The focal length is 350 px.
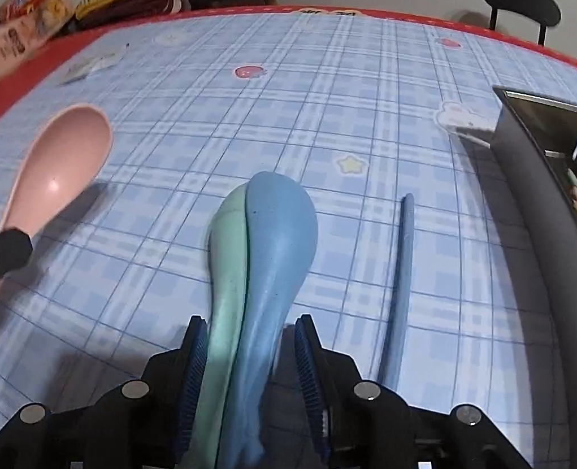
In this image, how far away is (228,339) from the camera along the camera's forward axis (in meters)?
0.122

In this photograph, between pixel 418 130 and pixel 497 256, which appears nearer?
pixel 497 256

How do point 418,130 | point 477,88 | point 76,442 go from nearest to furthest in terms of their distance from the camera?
point 76,442
point 418,130
point 477,88

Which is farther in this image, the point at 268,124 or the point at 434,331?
the point at 268,124

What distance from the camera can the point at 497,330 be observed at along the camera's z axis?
0.410 feet

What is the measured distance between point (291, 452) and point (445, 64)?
326mm

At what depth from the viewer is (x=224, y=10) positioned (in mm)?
419

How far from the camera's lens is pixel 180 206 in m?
0.179

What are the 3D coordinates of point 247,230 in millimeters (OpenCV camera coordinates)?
(-17, -2, 143)

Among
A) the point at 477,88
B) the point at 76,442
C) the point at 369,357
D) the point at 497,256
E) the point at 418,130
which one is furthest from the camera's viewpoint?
the point at 477,88

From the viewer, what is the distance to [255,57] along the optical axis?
0.293 m

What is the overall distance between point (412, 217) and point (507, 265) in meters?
0.055

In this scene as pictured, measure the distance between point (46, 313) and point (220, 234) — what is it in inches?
3.94

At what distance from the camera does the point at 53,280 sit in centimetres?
15.3

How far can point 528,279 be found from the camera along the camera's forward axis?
0.138m

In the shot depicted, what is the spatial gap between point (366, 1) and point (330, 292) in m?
1.137

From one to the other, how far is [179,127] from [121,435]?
212 millimetres

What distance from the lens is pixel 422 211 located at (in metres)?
0.168

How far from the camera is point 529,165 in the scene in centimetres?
14.7

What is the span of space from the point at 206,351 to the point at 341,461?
6.4 centimetres

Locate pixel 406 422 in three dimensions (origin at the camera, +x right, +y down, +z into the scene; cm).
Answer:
(2.7, 4.1, 6.6)

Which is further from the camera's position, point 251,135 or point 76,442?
point 251,135

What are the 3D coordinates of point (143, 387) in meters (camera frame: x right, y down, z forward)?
(-0.034, 0.038, 0.073)
